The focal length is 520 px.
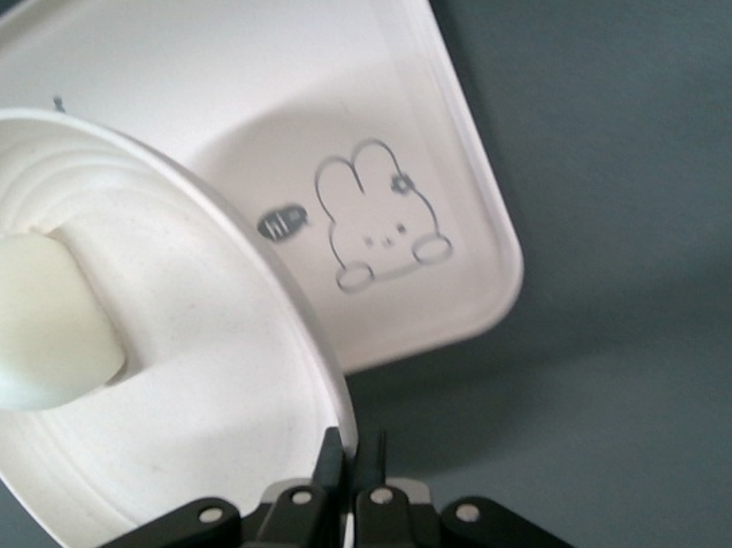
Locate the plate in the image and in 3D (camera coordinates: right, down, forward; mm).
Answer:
(202, 417), at (-60, 53, 192)

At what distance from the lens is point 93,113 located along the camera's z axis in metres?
0.266

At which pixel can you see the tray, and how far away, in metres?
(388, 134), 0.235 metres

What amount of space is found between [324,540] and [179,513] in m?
0.033

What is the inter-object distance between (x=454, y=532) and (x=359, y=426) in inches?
7.14

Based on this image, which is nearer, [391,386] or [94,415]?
[94,415]

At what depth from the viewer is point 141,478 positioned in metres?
0.209

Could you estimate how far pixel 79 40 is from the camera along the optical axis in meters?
0.257

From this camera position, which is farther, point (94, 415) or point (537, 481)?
point (537, 481)

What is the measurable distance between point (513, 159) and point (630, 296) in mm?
81

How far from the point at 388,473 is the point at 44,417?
6.66 inches

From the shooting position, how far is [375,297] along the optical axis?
0.256m

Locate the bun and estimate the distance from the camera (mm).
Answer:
[26,321], 174 mm

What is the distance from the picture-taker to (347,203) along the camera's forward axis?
0.812 ft

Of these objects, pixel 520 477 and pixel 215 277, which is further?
pixel 520 477

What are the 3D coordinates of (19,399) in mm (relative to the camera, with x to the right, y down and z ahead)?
(-118, 43, 177)

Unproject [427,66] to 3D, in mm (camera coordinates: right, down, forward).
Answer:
(27, -89, 223)

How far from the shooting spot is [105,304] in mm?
189

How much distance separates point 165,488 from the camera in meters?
0.207

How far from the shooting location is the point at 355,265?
0.254 m
